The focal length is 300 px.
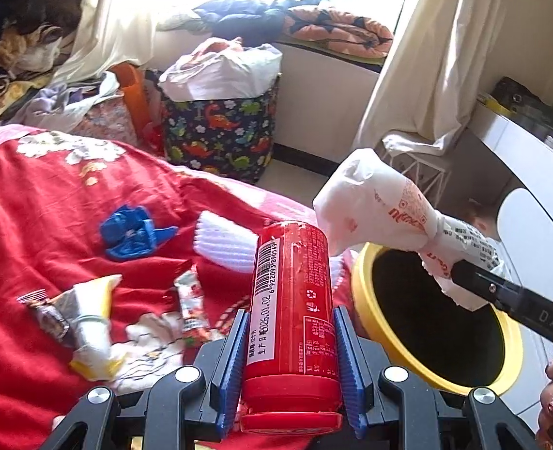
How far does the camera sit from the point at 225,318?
263 millimetres

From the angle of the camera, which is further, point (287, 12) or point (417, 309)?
point (287, 12)

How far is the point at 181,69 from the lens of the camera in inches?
40.71

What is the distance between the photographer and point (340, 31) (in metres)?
1.197

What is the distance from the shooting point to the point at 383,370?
7.4 cm

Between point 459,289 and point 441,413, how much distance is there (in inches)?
6.95

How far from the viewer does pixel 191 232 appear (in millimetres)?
331

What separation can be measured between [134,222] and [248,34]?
129.5 cm

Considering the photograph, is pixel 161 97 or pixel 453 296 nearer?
pixel 453 296

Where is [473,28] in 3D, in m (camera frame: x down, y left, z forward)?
(-0.818, -0.776, 0.812)

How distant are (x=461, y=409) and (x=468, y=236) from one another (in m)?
0.155

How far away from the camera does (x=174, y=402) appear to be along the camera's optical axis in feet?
0.202

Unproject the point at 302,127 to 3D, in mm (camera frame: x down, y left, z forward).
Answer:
(-513, -135, 1506)

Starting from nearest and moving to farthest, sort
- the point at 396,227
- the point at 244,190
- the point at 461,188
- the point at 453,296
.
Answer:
the point at 396,227
the point at 453,296
the point at 244,190
the point at 461,188

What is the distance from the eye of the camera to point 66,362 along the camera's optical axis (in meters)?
0.170

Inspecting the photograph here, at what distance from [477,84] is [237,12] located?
3.924 feet

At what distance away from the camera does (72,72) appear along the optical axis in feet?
3.709

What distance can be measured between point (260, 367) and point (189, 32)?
1760 mm

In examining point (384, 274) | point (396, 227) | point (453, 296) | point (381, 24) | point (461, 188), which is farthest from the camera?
point (461, 188)

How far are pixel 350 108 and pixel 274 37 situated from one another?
52.4cm

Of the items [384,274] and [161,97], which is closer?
[384,274]

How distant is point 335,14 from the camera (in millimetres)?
1184

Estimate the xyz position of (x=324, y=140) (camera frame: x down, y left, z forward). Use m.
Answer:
(-0.447, -0.248, 1.524)
